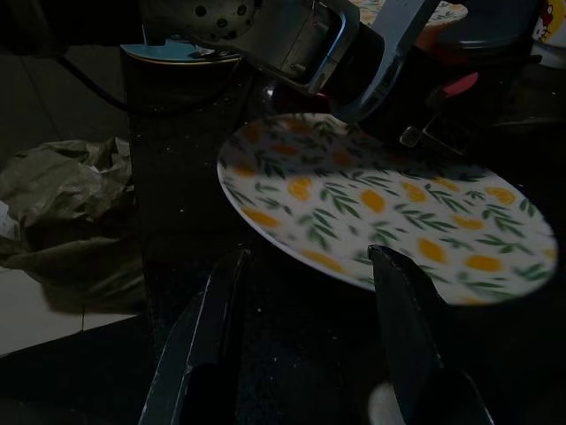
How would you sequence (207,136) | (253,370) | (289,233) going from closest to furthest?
(253,370)
(289,233)
(207,136)

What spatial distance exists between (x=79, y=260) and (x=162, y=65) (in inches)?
24.16

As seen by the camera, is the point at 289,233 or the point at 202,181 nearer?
the point at 289,233

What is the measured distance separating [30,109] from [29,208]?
0.288 metres

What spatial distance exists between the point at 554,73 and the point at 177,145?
0.430m

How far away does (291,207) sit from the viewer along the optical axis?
0.680 ft

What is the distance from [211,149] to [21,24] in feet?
0.475

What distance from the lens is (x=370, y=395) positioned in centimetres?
14.5

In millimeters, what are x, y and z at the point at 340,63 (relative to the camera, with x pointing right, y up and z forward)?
(34, 85, 214)

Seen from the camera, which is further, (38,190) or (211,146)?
(38,190)

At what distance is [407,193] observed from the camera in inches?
9.01

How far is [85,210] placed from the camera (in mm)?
788

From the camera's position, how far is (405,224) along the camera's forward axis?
205mm

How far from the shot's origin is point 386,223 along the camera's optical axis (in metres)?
0.205

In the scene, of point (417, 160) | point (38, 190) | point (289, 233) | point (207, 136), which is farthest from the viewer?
point (38, 190)

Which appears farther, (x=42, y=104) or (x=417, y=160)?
(x=42, y=104)

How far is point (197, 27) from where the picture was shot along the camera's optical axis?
0.191 meters

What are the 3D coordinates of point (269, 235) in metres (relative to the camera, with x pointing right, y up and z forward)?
(-0.006, -0.015, 0.167)

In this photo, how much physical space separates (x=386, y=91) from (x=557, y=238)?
0.139 metres

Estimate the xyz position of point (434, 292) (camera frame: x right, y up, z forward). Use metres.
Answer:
(0.036, -0.021, 0.084)

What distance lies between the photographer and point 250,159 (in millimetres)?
228

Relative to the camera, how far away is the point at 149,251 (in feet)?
0.681

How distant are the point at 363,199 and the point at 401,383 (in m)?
0.151
